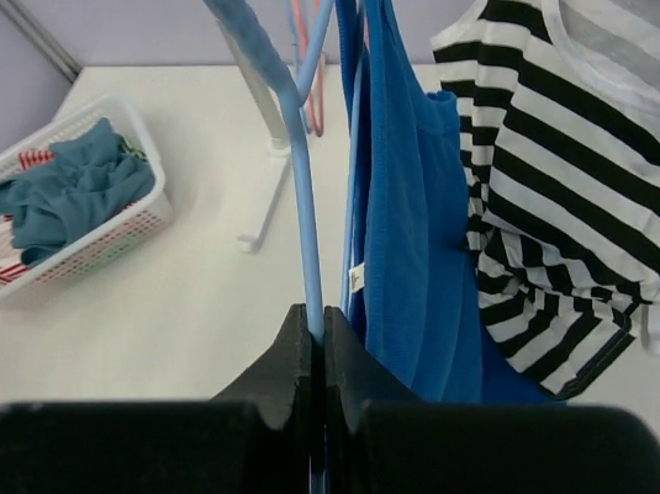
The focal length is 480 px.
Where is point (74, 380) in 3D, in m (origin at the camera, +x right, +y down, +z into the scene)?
(-0.358, 0.187, 0.666)

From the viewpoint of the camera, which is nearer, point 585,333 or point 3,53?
point 585,333

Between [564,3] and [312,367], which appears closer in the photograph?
[312,367]

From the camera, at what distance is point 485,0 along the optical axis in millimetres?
459

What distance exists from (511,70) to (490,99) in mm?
31

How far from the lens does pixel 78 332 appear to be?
701mm

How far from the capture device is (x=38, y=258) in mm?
658

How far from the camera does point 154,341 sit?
2.175 feet

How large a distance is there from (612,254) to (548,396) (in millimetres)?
174

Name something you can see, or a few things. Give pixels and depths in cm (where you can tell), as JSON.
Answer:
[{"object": "light-blue hanger", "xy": [301, 195]}, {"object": "white basket", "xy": [48, 207], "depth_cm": 65.1}, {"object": "blue fabric", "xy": [412, 232]}]

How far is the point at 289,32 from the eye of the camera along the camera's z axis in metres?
0.790

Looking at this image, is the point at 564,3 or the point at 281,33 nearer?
the point at 564,3

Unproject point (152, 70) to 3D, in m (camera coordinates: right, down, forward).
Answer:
(-0.348, -0.345, 0.938)

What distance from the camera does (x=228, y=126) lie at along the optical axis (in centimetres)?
81.9

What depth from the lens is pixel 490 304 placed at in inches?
21.24

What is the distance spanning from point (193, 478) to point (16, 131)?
1107 mm

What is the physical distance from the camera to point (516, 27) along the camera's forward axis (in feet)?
1.436

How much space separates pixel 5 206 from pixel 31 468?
0.786 metres
